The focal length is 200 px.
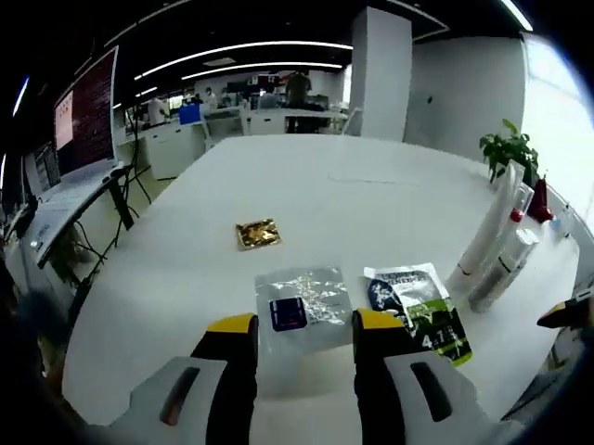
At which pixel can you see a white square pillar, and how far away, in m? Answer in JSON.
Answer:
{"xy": [379, 74], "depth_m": 1.965}

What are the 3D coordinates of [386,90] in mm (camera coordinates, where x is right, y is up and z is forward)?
(1196, 1847, 2108)

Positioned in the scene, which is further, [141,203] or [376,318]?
[141,203]

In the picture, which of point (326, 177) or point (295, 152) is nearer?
point (326, 177)

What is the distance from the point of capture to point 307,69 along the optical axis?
13.897 ft

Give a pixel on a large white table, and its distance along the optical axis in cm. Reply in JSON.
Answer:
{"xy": [371, 199], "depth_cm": 39.7}

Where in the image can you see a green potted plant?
(507,148)

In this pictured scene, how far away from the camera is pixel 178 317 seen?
176 mm

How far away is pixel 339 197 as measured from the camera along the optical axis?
0.40 m

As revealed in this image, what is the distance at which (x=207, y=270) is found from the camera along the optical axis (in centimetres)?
23.8

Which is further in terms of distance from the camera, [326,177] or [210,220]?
[326,177]

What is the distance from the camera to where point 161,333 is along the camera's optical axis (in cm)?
15.4

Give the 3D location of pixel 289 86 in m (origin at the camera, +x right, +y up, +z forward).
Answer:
(-0.254, 2.835, 3.403)

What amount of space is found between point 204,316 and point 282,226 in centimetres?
18.5

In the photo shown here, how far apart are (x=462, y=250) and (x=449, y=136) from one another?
2.96 metres

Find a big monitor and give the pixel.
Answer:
(86, 116)

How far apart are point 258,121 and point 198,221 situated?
6.748ft

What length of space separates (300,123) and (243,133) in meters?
1.48

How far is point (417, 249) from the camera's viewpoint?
0.27 meters

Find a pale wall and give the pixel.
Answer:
[459,93]

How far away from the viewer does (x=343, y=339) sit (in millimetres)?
104

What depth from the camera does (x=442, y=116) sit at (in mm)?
2112
